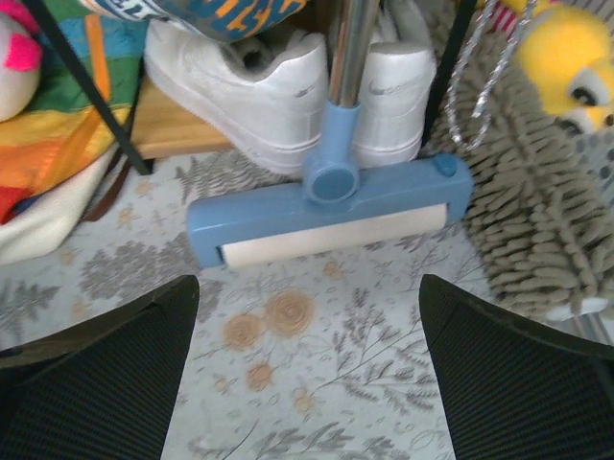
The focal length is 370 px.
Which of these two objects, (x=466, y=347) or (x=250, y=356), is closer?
(x=466, y=347)

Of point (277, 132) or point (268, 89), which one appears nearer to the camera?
point (268, 89)

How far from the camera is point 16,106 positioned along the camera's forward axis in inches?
13.95

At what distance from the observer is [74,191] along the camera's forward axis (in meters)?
0.34

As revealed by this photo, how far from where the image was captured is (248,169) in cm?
37.7

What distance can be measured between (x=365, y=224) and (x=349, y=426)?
0.503 ft

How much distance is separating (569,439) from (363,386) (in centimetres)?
23.1

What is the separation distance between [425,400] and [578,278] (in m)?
0.14

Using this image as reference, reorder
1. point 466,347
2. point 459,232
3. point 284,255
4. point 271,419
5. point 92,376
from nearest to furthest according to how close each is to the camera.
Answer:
point 92,376, point 466,347, point 271,419, point 284,255, point 459,232

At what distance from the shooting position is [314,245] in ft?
1.02

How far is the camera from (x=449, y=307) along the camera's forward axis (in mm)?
117

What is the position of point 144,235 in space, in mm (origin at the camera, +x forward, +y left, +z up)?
(348, 154, 0)

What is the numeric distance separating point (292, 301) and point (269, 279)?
29 millimetres

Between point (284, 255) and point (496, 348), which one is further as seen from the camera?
point (284, 255)

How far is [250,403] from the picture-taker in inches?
11.04

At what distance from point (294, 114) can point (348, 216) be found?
8.8cm

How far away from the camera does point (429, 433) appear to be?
26.6 cm

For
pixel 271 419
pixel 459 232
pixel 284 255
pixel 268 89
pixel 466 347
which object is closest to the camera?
pixel 466 347

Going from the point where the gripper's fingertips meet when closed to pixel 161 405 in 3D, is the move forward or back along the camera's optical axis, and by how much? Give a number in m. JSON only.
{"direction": "back", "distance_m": 0.037}

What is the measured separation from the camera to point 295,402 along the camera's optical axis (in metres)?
0.28

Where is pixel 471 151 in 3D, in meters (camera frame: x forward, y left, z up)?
(0.315, -0.139, 0.071)

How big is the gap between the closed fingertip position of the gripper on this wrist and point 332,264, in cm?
18.4

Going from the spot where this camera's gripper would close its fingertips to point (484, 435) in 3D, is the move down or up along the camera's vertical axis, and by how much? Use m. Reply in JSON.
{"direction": "down", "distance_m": 0.033}

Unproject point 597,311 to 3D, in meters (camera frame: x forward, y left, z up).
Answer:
(0.263, -0.206, -0.055)

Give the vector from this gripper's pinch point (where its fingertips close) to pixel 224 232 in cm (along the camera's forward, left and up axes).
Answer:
(13.4, 6.3, 2.1)

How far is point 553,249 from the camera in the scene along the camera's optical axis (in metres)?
0.27

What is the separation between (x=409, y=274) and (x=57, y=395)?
0.29 m
